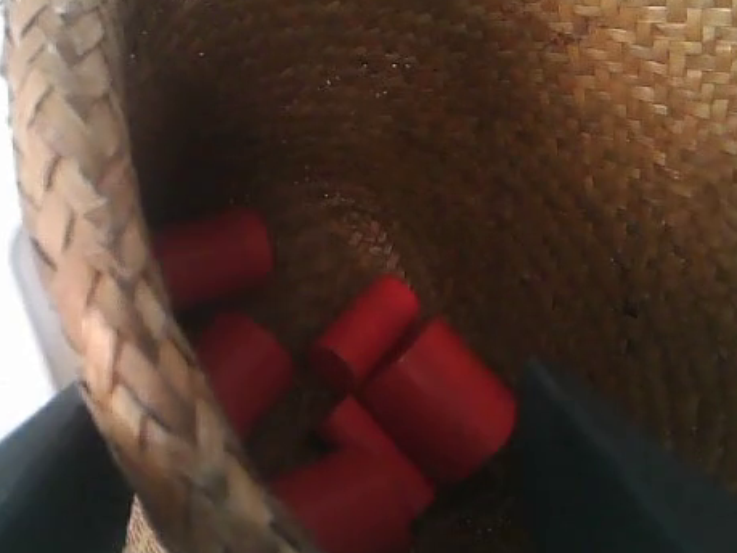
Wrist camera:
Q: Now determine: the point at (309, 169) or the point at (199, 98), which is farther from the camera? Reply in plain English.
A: The point at (309, 169), I'd say.
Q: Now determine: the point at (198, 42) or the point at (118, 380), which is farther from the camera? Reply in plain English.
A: The point at (198, 42), I'd say.
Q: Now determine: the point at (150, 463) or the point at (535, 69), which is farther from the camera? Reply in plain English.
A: The point at (535, 69), I'd say.
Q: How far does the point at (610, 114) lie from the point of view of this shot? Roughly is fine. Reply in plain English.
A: 31 centimeters from the camera.
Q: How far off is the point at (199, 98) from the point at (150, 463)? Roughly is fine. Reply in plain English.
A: Around 20 centimeters, point to point.
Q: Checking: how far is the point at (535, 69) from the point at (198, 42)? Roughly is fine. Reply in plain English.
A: Close to 14 centimeters.
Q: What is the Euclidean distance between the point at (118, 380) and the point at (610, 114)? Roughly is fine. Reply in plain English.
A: Roughly 26 centimeters.
